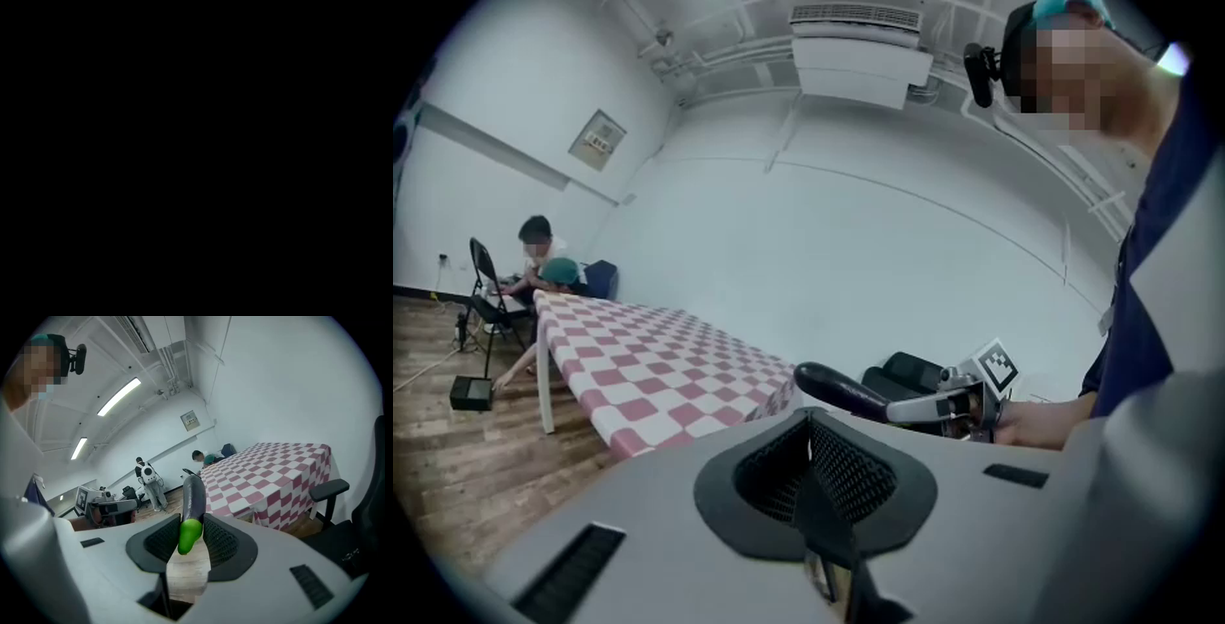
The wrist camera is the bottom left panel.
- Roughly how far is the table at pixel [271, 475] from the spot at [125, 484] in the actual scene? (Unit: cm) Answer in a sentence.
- The spot at [125, 484] lies at a distance from the table at pixel [271, 475] of about 450.5 cm.
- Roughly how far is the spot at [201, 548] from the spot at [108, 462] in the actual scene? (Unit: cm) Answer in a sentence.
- The spot at [108, 462] lies at a distance from the spot at [201, 548] of about 464.9 cm.
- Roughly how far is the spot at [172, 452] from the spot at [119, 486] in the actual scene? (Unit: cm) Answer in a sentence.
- The spot at [119, 486] lies at a distance from the spot at [172, 452] of about 296.9 cm.
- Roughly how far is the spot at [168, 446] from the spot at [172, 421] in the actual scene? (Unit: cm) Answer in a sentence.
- The spot at [172, 421] lies at a distance from the spot at [168, 446] of about 86.5 cm.
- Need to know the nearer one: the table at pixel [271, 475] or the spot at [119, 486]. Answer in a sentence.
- Of the table at pixel [271, 475] and the spot at [119, 486], nearest the camera position is the table at pixel [271, 475].
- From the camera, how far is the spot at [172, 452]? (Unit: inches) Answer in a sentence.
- From the lens, the spot at [172, 452] is about 120.0 in away.
